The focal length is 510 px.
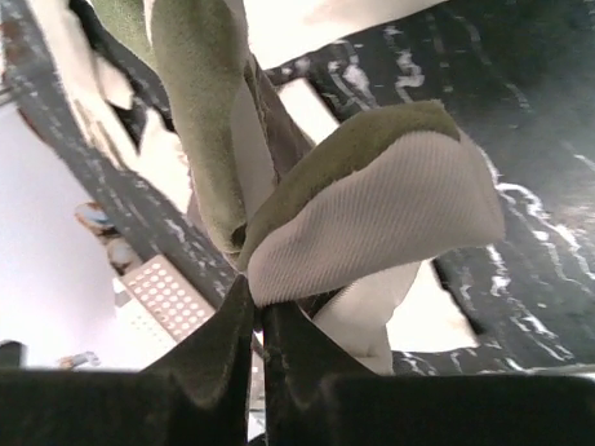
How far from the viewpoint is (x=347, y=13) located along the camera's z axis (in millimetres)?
311

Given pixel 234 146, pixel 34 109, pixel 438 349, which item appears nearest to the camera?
pixel 234 146

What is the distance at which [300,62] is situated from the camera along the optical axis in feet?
1.223

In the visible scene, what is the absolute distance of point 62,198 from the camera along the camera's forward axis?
37.50 inches

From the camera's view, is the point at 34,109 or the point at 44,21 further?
the point at 34,109

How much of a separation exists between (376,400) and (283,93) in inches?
14.45

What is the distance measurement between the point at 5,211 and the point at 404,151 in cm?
97.1

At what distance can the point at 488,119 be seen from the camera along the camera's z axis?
300 mm

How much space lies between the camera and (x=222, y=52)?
132 mm

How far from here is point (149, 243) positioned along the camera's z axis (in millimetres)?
837

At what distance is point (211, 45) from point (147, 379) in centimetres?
11.3

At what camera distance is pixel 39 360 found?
0.849 meters

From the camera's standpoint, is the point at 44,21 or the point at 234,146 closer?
the point at 234,146

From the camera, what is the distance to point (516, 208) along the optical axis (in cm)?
32.3

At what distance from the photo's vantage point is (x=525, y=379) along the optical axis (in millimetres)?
34

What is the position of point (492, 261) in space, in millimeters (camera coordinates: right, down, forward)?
(136, 27, 361)

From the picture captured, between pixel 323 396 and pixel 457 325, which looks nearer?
pixel 323 396

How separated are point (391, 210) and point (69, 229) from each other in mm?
951

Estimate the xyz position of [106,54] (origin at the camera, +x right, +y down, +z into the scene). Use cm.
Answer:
(-21.8, -19.2, 56.3)

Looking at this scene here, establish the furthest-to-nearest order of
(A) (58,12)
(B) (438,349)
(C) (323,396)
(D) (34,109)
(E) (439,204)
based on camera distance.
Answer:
1. (D) (34,109)
2. (A) (58,12)
3. (B) (438,349)
4. (E) (439,204)
5. (C) (323,396)

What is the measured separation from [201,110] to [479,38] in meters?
0.200

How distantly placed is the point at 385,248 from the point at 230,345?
4.1 centimetres

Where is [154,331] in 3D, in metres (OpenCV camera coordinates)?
(-0.229, 0.173, 0.797)
